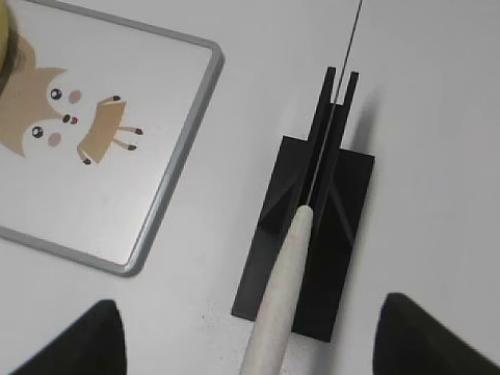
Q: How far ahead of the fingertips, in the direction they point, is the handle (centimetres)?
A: 9.4
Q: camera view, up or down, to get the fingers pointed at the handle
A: down
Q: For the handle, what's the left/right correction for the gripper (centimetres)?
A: right 0.7
